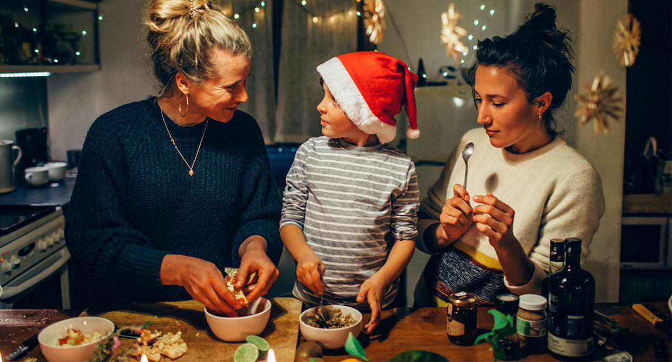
How much jaw opening does the small jar of spice near (532, 321) require?
Answer: 0.2 ft
how big is the small white bowl near (241, 322) lengthwise
Answer: 0.4 ft
real length of the small jar of spice near (532, 321)?
Answer: 0.3 ft
What distance is the gold necklace from the camera at?
Answer: 5.2 ft
